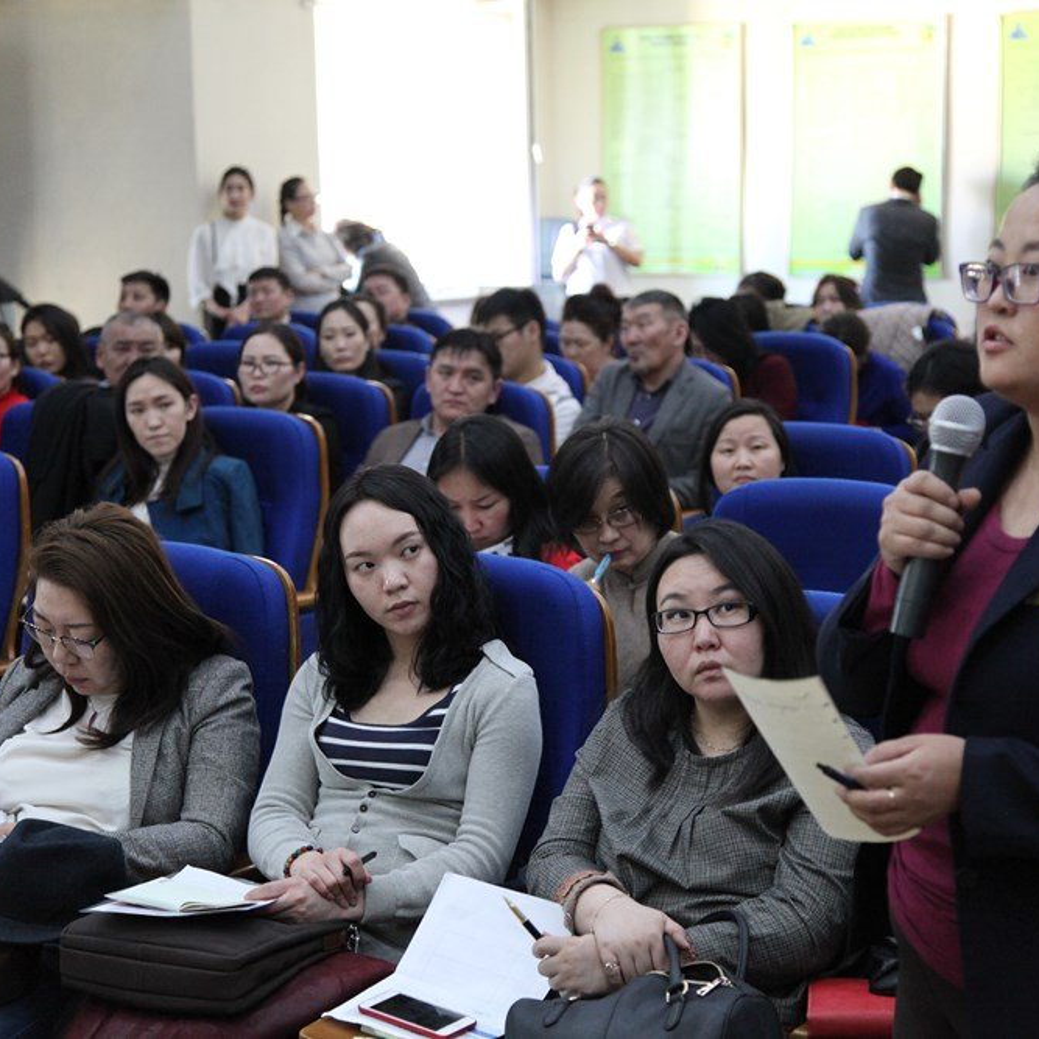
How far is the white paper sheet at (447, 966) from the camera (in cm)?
207.8
